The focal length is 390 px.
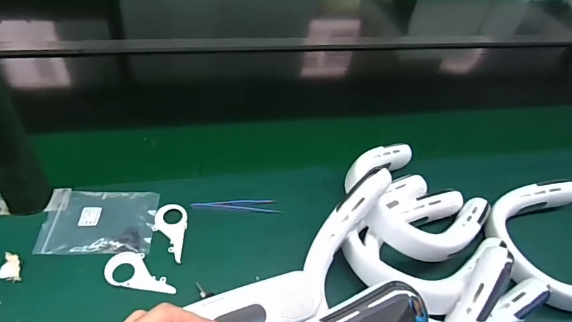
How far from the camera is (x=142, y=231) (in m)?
0.56

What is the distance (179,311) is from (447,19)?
7.538 feet

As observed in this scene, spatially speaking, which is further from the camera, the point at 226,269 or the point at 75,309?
the point at 226,269

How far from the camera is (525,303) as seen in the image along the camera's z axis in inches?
19.83

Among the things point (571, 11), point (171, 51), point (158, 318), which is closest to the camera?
point (158, 318)

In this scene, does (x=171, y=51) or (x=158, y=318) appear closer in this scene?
(x=158, y=318)

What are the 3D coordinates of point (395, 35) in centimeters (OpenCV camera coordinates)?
(63.2, -73.6, 227.1)

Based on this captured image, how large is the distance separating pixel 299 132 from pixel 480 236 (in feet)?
1.33

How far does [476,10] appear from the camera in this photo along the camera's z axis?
2062 millimetres

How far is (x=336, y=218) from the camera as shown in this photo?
19.59 inches

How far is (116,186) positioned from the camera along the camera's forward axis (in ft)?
2.01

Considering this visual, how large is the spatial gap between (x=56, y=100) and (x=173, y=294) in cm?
139.6

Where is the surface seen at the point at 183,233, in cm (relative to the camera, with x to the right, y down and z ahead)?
(-14.8, 10.2, 56.7)

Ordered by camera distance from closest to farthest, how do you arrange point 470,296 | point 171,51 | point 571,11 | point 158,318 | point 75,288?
point 158,318
point 470,296
point 75,288
point 171,51
point 571,11

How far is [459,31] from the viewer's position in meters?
2.20

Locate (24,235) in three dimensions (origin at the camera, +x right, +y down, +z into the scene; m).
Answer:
(-0.358, 0.100, 0.537)

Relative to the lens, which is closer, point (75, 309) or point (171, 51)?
point (75, 309)

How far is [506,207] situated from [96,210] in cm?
62.2

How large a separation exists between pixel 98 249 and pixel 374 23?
2.37 m

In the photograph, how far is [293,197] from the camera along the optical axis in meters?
0.63

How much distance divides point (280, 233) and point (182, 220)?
14.4cm

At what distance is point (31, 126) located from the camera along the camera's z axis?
154.7cm

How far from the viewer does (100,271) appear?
1.688 feet
